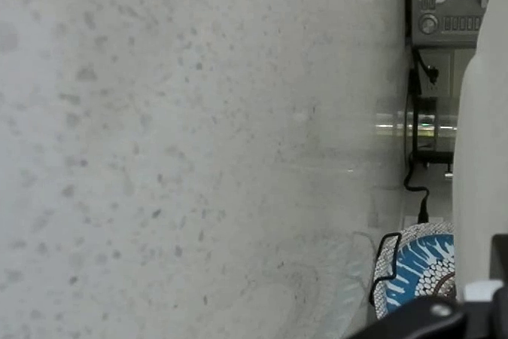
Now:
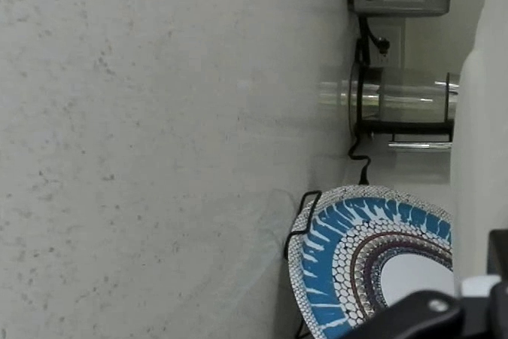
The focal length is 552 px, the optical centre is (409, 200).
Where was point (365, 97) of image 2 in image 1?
[420, 128]
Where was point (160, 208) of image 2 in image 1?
[307, 283]
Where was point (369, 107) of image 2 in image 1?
[424, 137]
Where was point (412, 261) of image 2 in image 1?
hidden
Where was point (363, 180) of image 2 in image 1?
[423, 212]
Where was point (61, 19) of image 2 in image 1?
[258, 119]
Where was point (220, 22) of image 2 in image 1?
[339, 86]
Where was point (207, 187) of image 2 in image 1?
[331, 251]
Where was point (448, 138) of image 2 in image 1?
hidden
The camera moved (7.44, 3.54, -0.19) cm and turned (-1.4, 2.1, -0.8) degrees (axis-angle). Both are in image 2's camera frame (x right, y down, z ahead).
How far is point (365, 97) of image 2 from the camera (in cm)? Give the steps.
Same point in image 1: (420, 128)
Lens distortion: small
Without the rotation = (420, 128) rotated by (1.4, -2.1, 0.8) degrees = (401, 114)
Disparity in x = 401 - 365 = 36 px
Pixels from centre = 401 - 409 = -8 px
Depth = (focal length × move right - pixels from centre × move ahead) / disparity = (552 × 7.44 - (-8) × (-0.19)) / 36 = (4106.88 - 1.52) / 36 = 4105.36 / 36 = 114.0 cm
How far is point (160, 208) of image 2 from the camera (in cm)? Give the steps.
Same point in image 1: (307, 283)
Lens distortion: small
Without the rotation = (307, 283) rotated by (1.4, -2.1, 0.8) degrees = (285, 268)
Disparity in x = 285 - 160 = 125 px
Pixels from centre = 285 - 409 = -124 px
Depth = (focal length × move right - pixels from centre × move ahead) / disparity = (552 × 7.44 - (-124) × (-0.19)) / 125 = (4106.88 - 23.56) / 125 = 4083.32 / 125 = 32.7 cm
